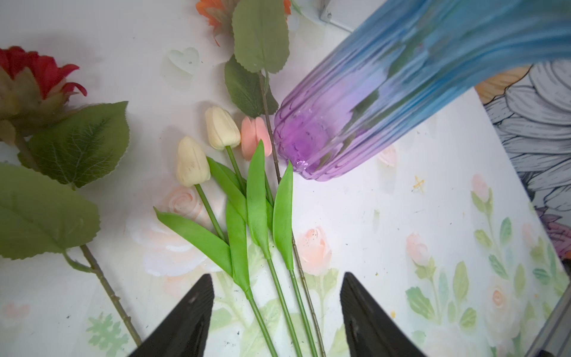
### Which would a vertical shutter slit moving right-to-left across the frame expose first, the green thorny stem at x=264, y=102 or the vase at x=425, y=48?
The vase.

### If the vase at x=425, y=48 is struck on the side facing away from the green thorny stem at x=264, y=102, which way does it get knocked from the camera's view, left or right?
Left.

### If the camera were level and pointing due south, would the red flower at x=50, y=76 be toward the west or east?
East.

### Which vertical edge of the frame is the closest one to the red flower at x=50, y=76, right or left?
Left.

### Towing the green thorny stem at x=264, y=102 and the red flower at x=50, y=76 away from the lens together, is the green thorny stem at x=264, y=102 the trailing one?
No.

